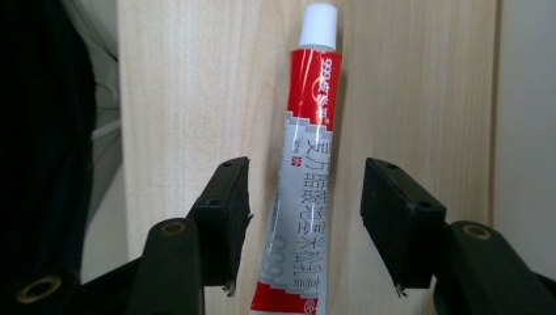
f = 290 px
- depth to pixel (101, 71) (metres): 0.22
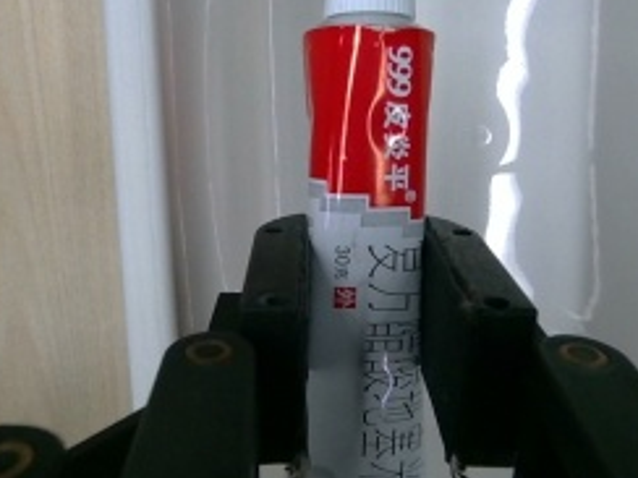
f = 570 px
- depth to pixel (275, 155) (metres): 0.21
